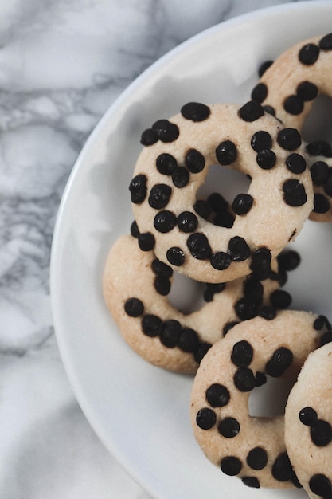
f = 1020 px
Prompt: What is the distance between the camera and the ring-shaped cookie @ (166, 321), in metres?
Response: 0.334 metres

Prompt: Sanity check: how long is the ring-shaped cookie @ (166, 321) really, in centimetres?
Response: 6.0 centimetres

